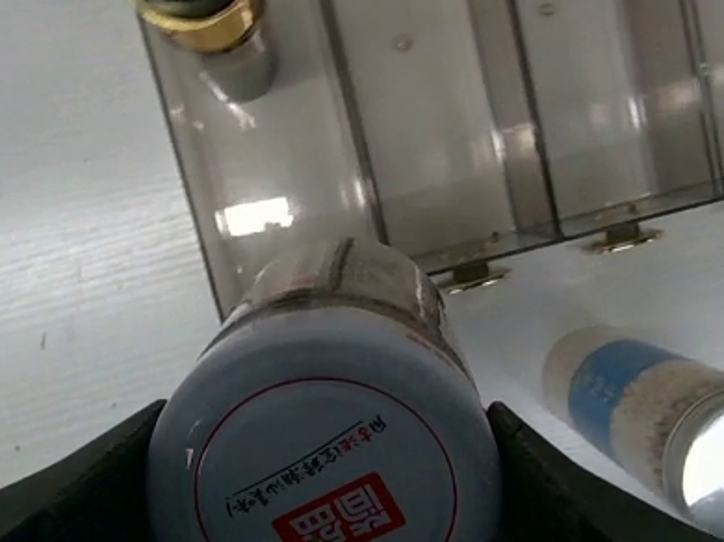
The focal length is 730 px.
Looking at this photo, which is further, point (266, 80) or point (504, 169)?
point (504, 169)

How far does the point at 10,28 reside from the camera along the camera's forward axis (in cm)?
36.3

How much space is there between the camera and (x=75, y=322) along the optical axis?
1.236ft

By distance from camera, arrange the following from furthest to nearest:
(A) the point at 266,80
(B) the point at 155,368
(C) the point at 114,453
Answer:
(B) the point at 155,368, (A) the point at 266,80, (C) the point at 114,453

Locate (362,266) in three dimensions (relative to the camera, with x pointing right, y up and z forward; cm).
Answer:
(0.0, 0.1, 16.1)

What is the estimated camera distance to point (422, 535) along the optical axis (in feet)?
0.389

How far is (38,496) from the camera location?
92 mm

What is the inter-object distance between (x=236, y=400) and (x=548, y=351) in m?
0.318

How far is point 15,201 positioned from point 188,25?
19.8cm

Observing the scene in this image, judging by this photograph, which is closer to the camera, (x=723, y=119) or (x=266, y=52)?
(x=266, y=52)

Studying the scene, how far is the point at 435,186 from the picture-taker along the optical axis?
0.391 meters

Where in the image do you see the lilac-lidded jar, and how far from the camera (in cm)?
(320,479), 11.7 cm

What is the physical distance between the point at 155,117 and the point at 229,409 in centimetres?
28.9

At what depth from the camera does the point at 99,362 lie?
38.0 centimetres

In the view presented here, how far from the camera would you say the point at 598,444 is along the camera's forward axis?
1.119ft

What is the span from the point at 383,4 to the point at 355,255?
0.814 feet

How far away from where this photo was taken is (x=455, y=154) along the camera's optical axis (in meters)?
0.391

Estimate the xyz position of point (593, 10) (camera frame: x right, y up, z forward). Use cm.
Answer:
(12.1, 13.6, 39.3)
